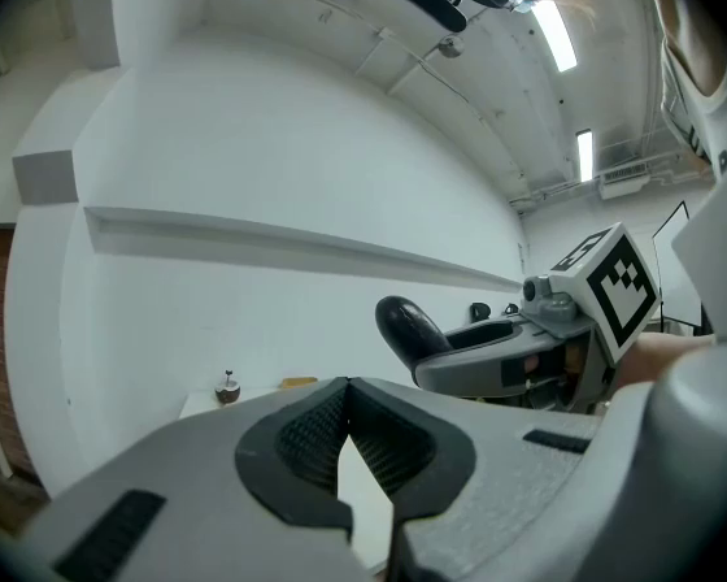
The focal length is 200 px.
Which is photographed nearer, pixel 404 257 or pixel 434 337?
pixel 434 337

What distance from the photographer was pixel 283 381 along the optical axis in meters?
0.832

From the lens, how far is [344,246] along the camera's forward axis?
1052 mm

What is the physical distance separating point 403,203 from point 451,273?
853mm

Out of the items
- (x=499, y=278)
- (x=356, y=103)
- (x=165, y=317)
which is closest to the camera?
(x=165, y=317)

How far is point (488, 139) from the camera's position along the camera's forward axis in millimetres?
1872

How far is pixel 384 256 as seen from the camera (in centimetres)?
127.7

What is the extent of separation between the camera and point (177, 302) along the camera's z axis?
619mm

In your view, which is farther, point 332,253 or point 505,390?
point 332,253

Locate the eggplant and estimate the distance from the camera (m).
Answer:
(409, 329), 0.153 m

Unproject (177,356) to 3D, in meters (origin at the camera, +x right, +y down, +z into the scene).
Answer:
(-0.772, 0.288, 0.599)

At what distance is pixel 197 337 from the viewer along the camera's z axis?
0.661m

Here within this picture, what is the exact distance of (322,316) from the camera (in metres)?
1.002

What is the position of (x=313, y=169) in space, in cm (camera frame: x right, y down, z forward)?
(-24.7, -62.0, 87.5)

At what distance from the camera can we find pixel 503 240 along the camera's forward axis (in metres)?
2.473

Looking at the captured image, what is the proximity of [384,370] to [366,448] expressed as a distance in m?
1.219

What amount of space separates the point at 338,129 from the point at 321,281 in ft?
3.138

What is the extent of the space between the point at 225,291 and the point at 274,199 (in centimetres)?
46.4
